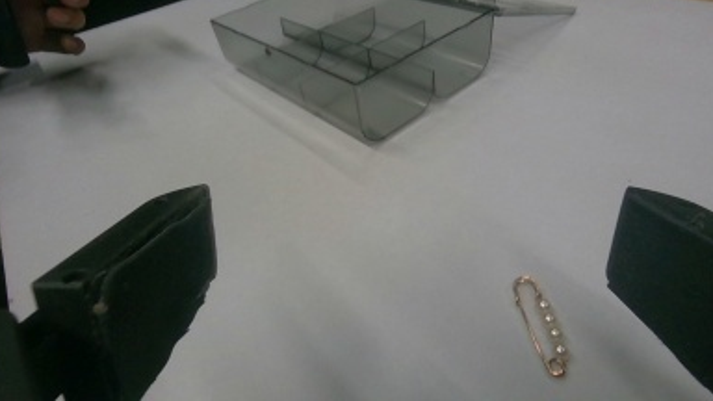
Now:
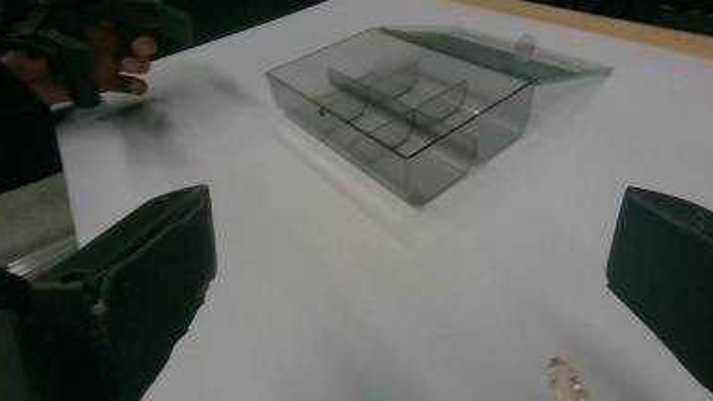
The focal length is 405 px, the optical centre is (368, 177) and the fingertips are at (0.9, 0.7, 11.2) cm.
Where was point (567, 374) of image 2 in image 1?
[533, 292]
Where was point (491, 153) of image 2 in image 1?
[452, 89]
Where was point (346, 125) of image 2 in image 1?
[295, 63]
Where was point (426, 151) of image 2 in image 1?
[378, 80]
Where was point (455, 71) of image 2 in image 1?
[413, 13]
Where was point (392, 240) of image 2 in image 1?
[347, 179]
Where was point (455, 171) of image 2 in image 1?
[414, 107]
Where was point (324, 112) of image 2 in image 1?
[270, 51]
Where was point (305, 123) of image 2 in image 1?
[256, 74]
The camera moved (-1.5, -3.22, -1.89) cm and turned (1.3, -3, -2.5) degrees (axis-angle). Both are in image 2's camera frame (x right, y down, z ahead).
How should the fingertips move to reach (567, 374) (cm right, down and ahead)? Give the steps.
Same point in image 1: (533, 292)
Lens distortion: small
With the camera's turn undone = (533, 292) rotated by (-1.3, 3, 2.5) degrees = (554, 313)
Disparity in y = 313 - 374 = -61 px
Pixels from centre = 313 - 177 = 136 px
Depth = (focal length * move down - pixels from centre * move ahead) / disparity = (405 * (-3.22) - 136 * (-1.89)) / (-61) = (-1304.1 - (-257.04)) / (-61) = -1047.06 / (-61) = 17.2 cm
Right of the camera = (x - centre x) * depth / focal length = (567 - 368) * 17.2 / 405 = 8.5 cm
Down from the camera = (y - centre y) * depth / focal length = (374 - 177) * 17.2 / 405 = 8.4 cm
From the fingertips = (right, down, depth) - fingertips = (8.5, 8.4, 17.2) - (0.9, 0.7, 11.2) = (7.6, 7.7, 6.0) cm
If I closed now, would that point be between the fingertips? no
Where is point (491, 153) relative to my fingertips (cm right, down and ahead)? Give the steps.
Same point in image 1: (452, 89)
Lens distortion: small
With the camera's turn undone = (452, 89) rotated by (-1.3, 3, 2.5) degrees = (478, 102)
Disparity in y = 102 - 153 = -51 px
Pixels from centre = 102 - 177 = -75 px
Depth = (focal length * move down - pixels from centre * move ahead) / disparity = (405 * (-3.22) - (-75) * (-1.89)) / (-51) = (-1304.1 - 141.75) / (-51) = -1445.85 / (-51) = 28.3 cm
Right of the camera = (x - centre x) * depth / focal length = (491 - 368) * 28.3 / 405 = 8.6 cm
Down from the camera = (y - centre y) * depth / focal length = (153 - 177) * 28.3 / 405 = -1.7 cm
From the fingertips = (right, down, depth) - fingertips = (8.6, -1.7, 28.3) - (0.9, 0.7, 11.2) = (7.7, -2.4, 17.1) cm
If I closed now, would that point be between the fingertips? no
